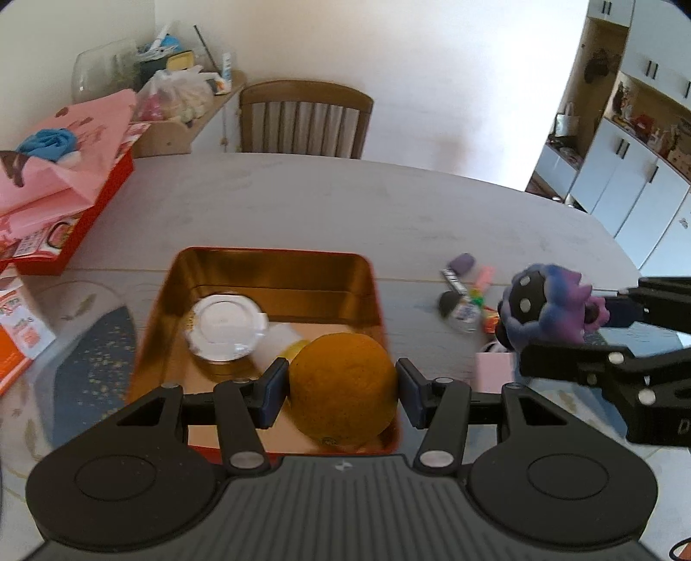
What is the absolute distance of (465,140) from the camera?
1169 millimetres

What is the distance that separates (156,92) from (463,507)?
724mm

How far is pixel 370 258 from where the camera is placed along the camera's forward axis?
39.3cm

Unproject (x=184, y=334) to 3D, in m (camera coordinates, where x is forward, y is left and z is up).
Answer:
(0.279, 0.150, -0.044)

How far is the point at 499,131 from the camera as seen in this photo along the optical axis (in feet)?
3.721

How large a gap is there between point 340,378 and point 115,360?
0.252m

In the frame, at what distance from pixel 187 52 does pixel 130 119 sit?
0.536 metres

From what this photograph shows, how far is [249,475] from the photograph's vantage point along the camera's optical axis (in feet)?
0.178

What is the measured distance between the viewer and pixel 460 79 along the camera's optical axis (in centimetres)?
97.2

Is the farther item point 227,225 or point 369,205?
point 369,205

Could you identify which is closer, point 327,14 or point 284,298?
point 284,298

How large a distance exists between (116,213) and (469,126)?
1.250m

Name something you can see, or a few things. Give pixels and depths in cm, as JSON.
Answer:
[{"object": "gold-lined red tin", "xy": [258, 268], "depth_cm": 30.1}, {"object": "purple eraser", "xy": [462, 262], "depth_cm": 39.2}, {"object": "small jar", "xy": [460, 309], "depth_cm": 33.3}, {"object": "pink marker", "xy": [483, 276], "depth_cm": 38.0}, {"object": "white-lidded jar", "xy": [226, 326], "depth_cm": 26.2}, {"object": "grey table", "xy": [345, 203], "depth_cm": 46.8}]

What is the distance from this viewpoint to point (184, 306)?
0.290 meters

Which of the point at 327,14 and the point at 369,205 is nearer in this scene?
the point at 369,205

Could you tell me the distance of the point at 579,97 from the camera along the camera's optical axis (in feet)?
6.678

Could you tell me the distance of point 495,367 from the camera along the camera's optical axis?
0.283 meters

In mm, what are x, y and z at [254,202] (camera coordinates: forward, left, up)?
(442, 126, 122)
